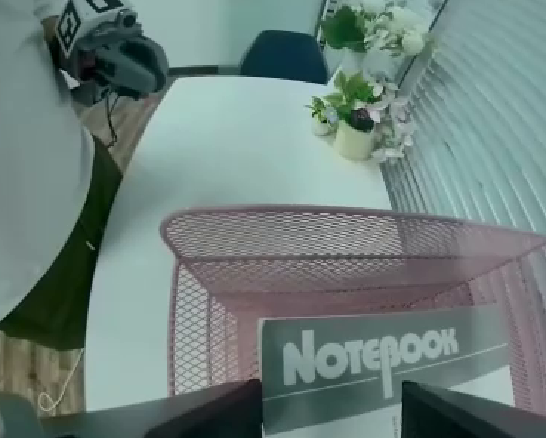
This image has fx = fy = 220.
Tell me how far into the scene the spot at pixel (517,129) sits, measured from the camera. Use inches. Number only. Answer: 6.9
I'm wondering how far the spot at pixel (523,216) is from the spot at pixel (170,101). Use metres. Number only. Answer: 0.855
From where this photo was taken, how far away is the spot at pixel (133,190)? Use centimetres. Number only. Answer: 47.8
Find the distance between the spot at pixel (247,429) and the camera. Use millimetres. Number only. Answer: 65
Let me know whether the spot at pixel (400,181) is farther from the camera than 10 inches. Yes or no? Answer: yes
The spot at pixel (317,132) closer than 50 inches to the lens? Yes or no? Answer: yes
